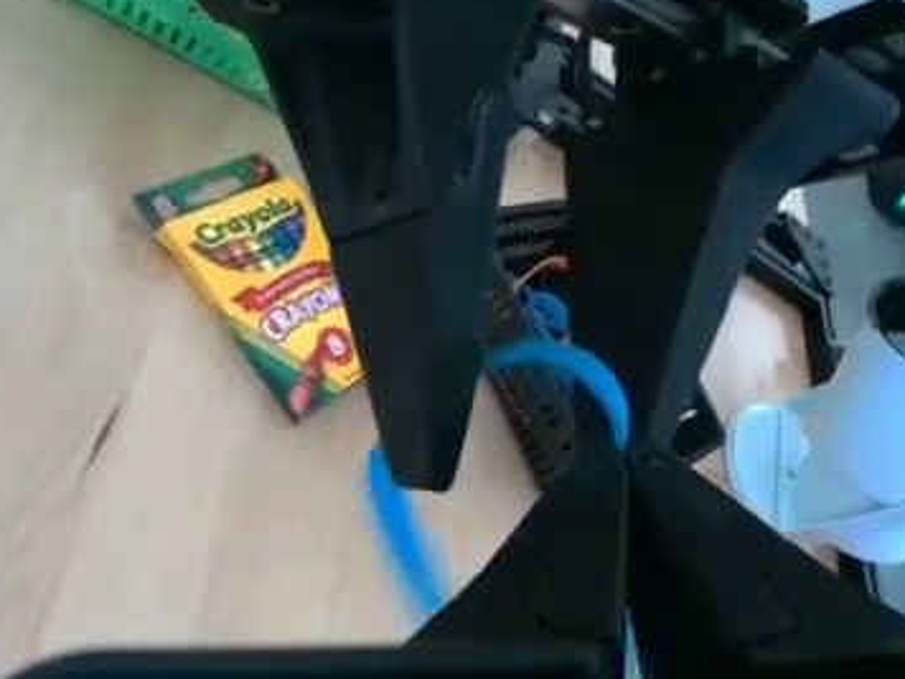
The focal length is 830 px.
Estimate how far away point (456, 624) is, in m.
0.061
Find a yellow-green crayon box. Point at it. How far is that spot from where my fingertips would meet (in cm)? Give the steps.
Where the fingertips would meet: pixel (631, 475), depth: about 10.9 cm
Yellow-green crayon box: pixel (230, 214), depth: about 35.4 cm
Forward = object depth - fingertip depth = 35.4 - 10.9 = 24.5 cm
Right of the fingertips: about -14.8 cm
Down from the fingertips: about -7.0 cm
Total distance = sqrt(forward^2 + right^2 + down^2) = sqrt(24.5^2 + (-14.8)^2 + (-7.0)^2) = 29.5 cm
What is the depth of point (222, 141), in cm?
37.9
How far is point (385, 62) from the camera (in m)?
0.121
